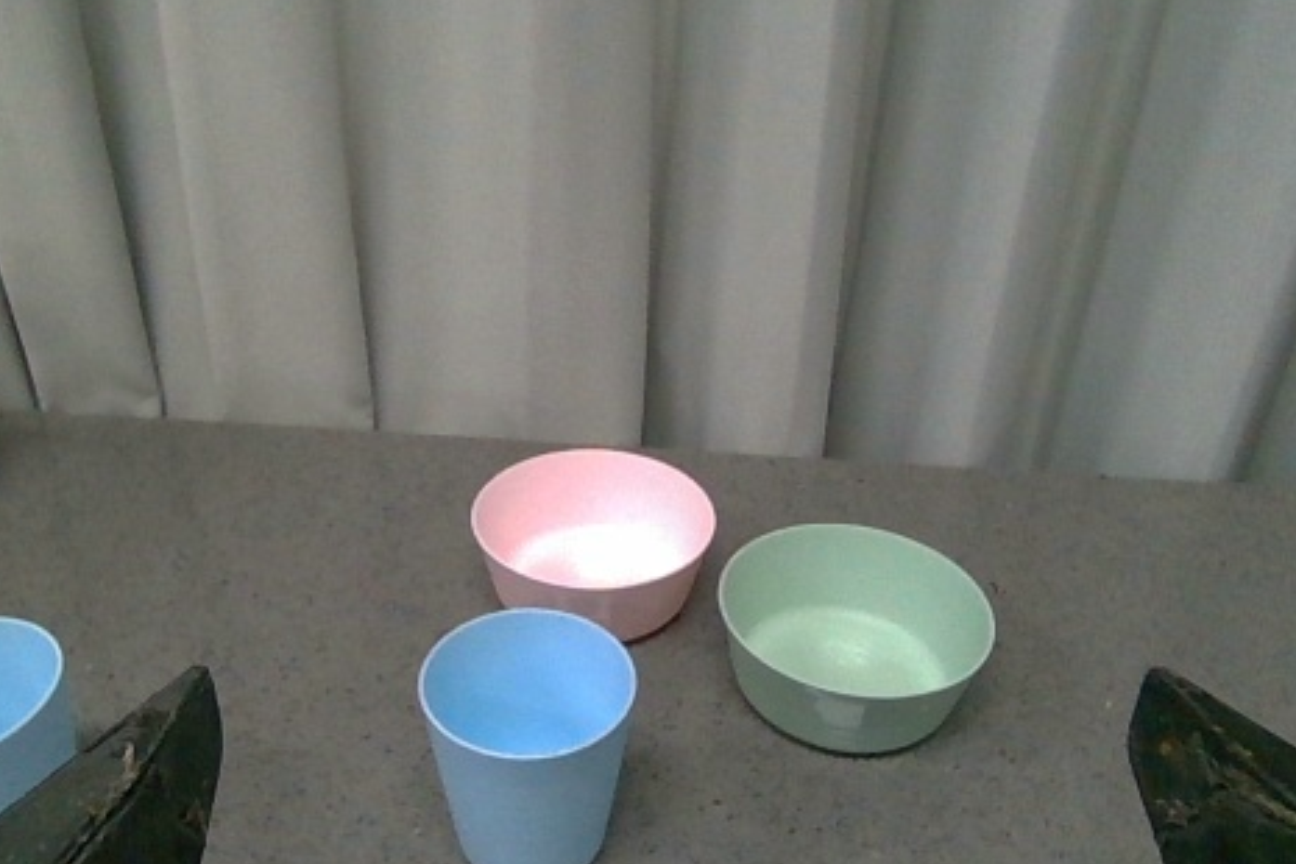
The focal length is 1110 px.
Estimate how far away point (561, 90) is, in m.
0.580
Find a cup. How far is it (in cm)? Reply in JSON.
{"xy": [525, 692], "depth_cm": 43.6}
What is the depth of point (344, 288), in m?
0.658
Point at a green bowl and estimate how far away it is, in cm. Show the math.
Position in the image: (859, 631)
Edges: (731, 639), (993, 639)
Apparent span = 993 − 731 = 262 px
Real span ≈ 11.5 cm
Distance from the camera = focal length × real span ÷ apparent span = 1110 × 11.5 ÷ 262 = 48.7 cm
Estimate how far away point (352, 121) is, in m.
0.617
